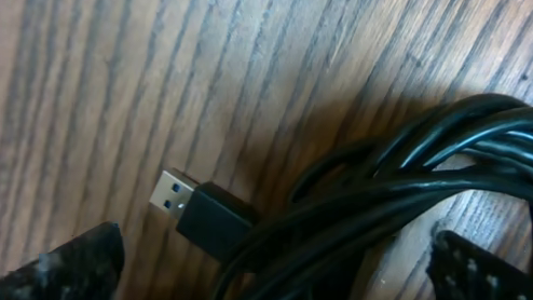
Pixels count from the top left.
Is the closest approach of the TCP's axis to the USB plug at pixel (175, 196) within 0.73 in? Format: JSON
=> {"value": false}
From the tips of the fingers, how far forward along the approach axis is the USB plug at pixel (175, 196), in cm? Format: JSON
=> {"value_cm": 1.7}
